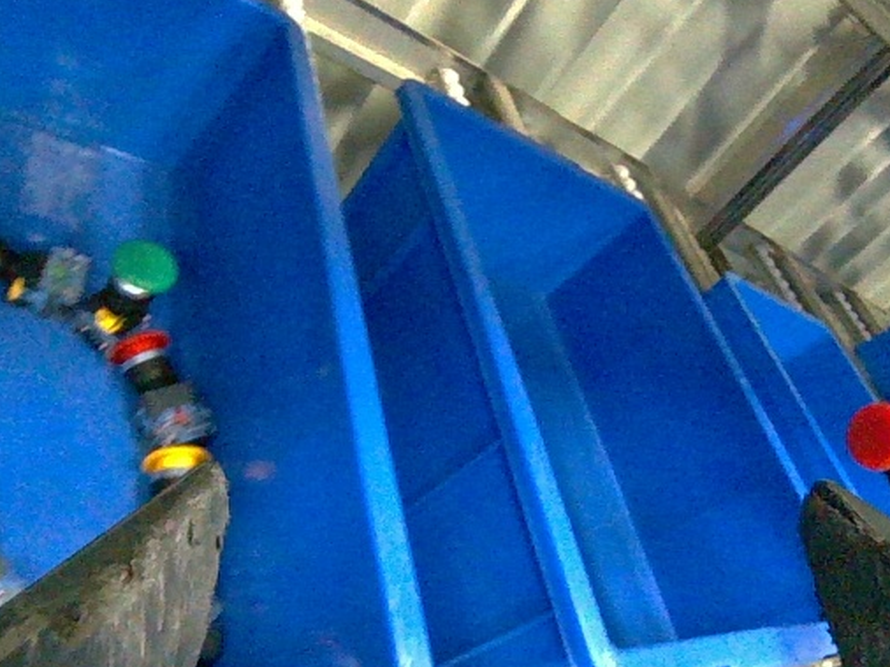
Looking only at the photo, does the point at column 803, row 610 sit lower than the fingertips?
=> yes
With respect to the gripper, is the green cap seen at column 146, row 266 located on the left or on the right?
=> left
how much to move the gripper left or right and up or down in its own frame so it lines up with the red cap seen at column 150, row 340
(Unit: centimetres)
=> left: 18.8; down: 14.7
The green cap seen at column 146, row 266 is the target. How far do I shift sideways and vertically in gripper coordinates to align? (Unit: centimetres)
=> left: 18.8; down: 10.6
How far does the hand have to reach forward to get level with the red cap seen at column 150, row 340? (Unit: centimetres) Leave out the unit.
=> 29.5
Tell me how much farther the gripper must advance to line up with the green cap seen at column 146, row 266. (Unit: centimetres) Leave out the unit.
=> 31.3
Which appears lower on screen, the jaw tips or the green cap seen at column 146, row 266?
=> the jaw tips
